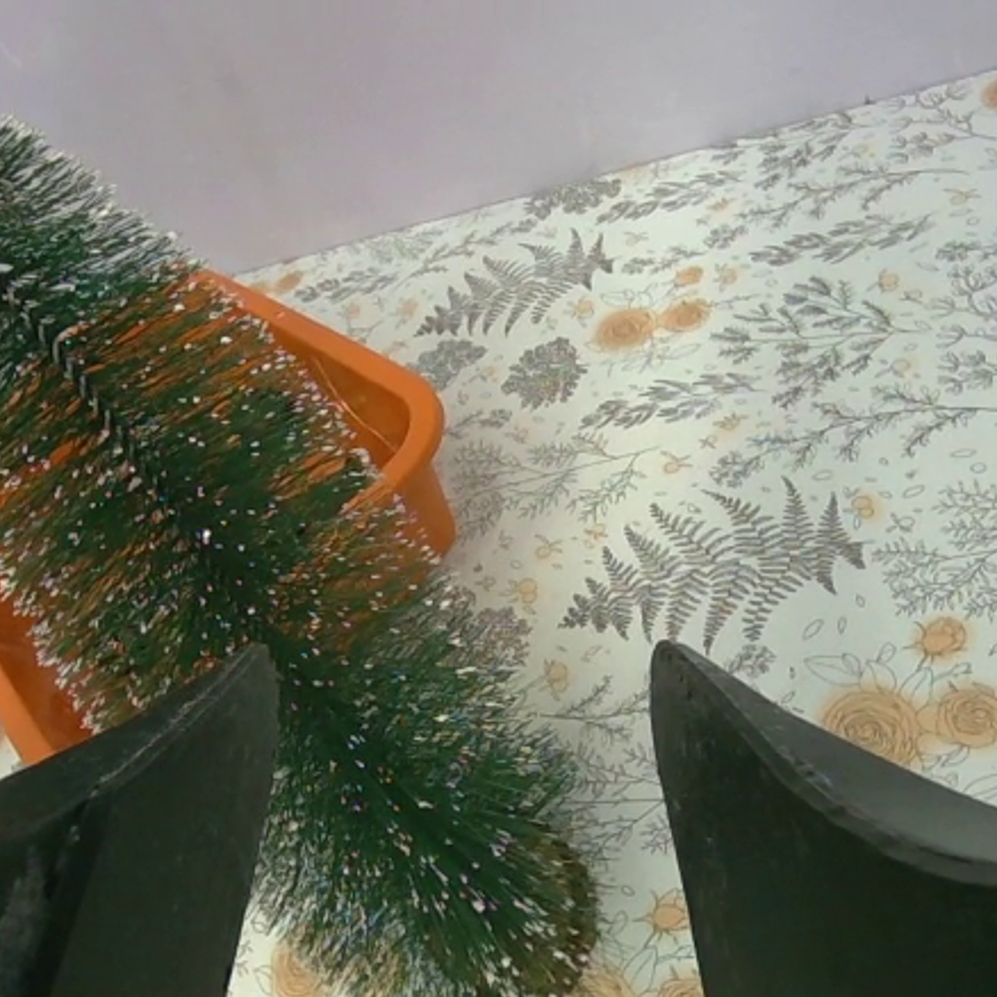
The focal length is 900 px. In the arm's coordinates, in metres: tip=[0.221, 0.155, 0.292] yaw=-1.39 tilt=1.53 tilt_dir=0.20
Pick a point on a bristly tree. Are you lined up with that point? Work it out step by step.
Bristly tree: at (158, 479)
Spot straight below the gripper: (773, 995)
Offset right in the picture ≈ -0.088 m
Offset up in the picture ≈ 0.080 m
Picture right, in the arm's axes = (cos(yaw), sin(yaw)) = (cos(-1.39), sin(-1.39)) = (0.180, -0.984)
Picture up, in the arm's axes = (-sin(yaw), cos(yaw)) = (0.984, 0.180)
Move = offset right × picture right + offset up × picture up = -0.088 × (0.180, -0.984) + 0.080 × (0.984, 0.180) = (0.063, 0.101) m
Goal = tip + move = (0.221, 0.155) + (0.063, 0.101) = (0.284, 0.256) m
Distance to move = √(0.063² + 0.101²) = 0.119 m
Lined up (within 0.02 m)? 0.119 ≥ 0.02, so no
